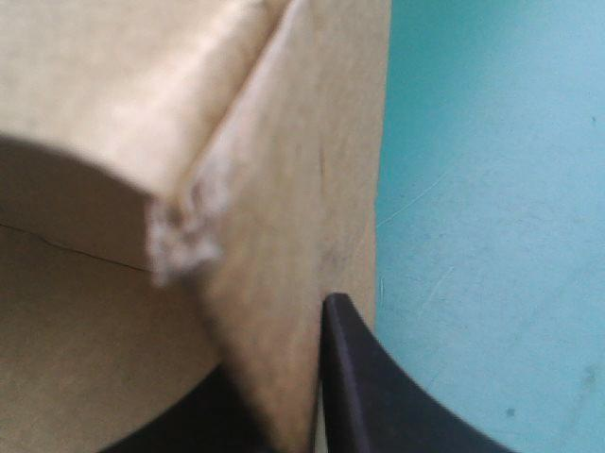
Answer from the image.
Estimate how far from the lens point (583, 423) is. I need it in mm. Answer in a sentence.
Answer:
In camera coordinates, point (583, 423) has a depth of 183 millimeters.
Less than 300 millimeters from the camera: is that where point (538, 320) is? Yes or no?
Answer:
Yes
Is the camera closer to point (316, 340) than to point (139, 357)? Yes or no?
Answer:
Yes
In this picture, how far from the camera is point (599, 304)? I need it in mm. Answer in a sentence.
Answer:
The distance between the lens and point (599, 304) is 203 millimeters.
